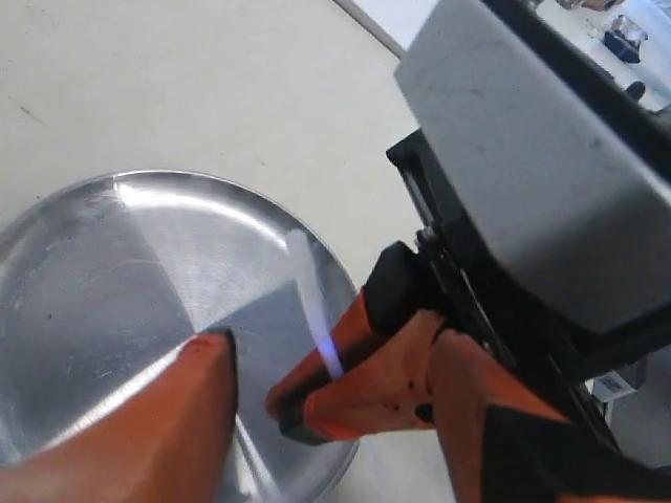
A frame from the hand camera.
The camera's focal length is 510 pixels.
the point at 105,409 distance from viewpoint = 296 mm
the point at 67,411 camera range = 285 mm
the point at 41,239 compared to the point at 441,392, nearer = the point at 441,392
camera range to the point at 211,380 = 96 mm
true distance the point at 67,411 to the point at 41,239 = 109 mm
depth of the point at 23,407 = 276 mm
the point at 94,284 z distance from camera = 332 mm
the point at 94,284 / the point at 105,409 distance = 79 mm
